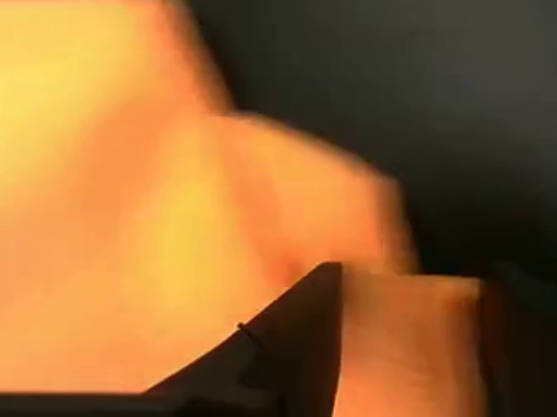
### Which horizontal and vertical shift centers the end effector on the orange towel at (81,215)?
left by 8.3 cm, up by 0.1 cm

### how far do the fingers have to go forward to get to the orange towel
3.1 cm

